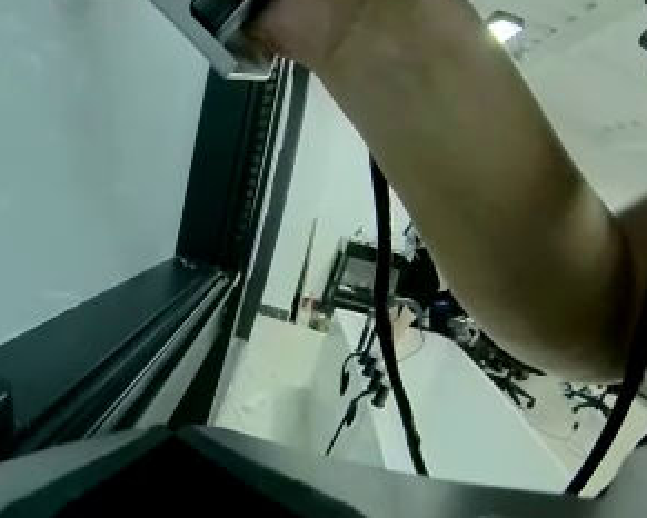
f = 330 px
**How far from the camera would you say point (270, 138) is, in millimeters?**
416 mm or so.

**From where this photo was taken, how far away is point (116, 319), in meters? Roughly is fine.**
The camera is 0.19 m from point (116, 319).

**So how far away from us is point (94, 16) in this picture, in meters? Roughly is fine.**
Depth: 0.14 m.

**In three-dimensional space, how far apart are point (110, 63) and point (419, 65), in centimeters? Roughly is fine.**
Roughly 18 cm.

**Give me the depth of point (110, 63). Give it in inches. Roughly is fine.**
7 in, roughly.

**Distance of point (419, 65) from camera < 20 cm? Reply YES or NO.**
YES.

